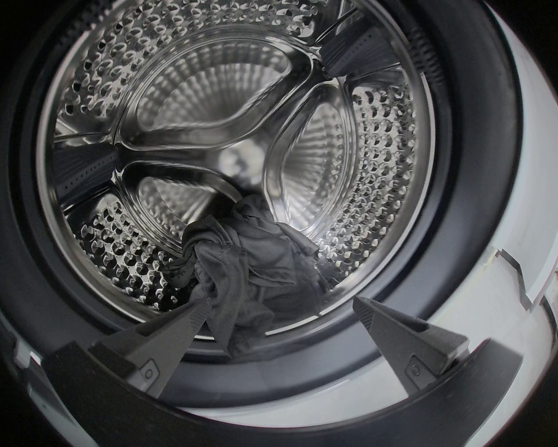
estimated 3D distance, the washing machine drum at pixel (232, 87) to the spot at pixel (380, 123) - 25.0 cm
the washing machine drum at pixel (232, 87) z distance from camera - 18.3 cm
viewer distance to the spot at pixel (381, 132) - 20.2 cm
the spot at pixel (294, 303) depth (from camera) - 16.6 cm
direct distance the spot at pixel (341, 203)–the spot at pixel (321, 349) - 29.6 cm
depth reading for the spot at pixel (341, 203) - 33.8 cm
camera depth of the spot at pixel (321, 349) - 12.4 cm
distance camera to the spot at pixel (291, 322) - 15.1 cm
